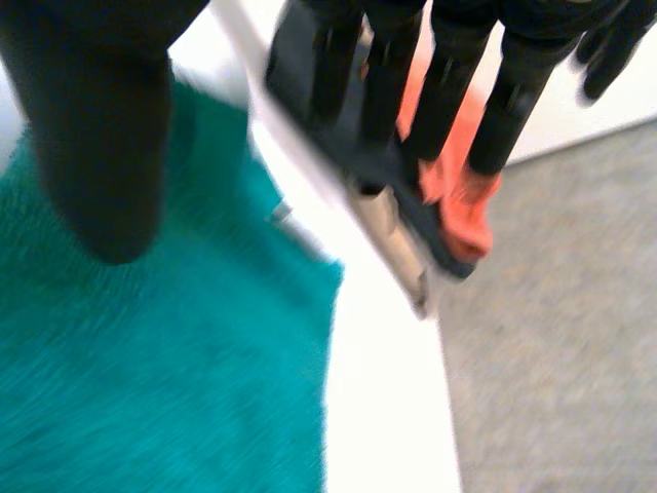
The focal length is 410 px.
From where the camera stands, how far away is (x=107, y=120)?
2.73 inches

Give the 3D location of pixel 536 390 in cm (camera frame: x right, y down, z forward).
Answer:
(31.2, 21.8, 59.2)

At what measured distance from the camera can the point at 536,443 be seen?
1.823 ft

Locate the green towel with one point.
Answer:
(155,370)

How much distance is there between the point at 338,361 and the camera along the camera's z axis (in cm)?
31.2

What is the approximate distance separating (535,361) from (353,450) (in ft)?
1.451

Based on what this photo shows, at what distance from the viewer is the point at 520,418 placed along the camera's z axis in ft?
1.908

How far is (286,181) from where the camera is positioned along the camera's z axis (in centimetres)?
32.0

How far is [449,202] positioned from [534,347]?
318 mm

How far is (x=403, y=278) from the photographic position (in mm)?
511

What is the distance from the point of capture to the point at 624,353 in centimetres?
56.6

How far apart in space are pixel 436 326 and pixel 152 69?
2.283 feet

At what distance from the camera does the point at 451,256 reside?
550 mm

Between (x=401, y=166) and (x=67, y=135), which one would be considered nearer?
(x=67, y=135)

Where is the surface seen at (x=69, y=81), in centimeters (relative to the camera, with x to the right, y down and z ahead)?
(-4.1, -2.6, 6.4)

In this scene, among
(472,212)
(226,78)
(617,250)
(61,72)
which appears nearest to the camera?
(61,72)

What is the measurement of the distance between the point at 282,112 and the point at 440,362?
49.4 cm

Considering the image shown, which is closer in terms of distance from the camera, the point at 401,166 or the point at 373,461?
the point at 373,461
